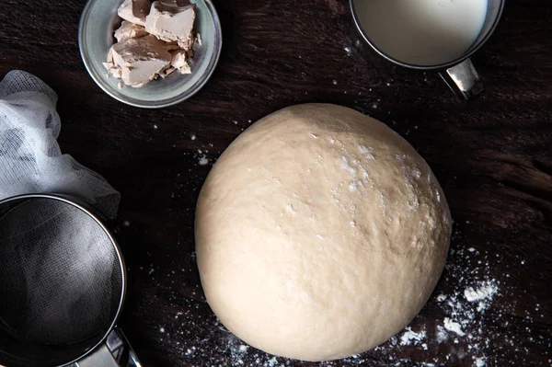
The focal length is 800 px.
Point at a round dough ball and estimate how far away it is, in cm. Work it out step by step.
Position in the image: (320, 233)
Edge pixels: (241, 338), (396, 133)
Apparent span = sqrt((396 - 241)^2 + (338 - 133)^2) = 257 px
Real span: about 15.9 cm
Depth = focal length * real span / apparent span = 800 * 15.9 / 257 = 49.5 cm
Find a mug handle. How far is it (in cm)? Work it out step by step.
Position in the image: (463, 79)
Edge pixels: (446, 69), (482, 91)
Apparent span = sqrt((482 - 446)^2 + (91 - 69)^2) = 42 px
Real span: about 2.8 cm
Depth = focal length * real span / apparent span = 800 * 2.8 / 42 = 53.3 cm
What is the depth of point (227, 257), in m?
0.504
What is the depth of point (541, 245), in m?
0.583
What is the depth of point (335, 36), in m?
0.575
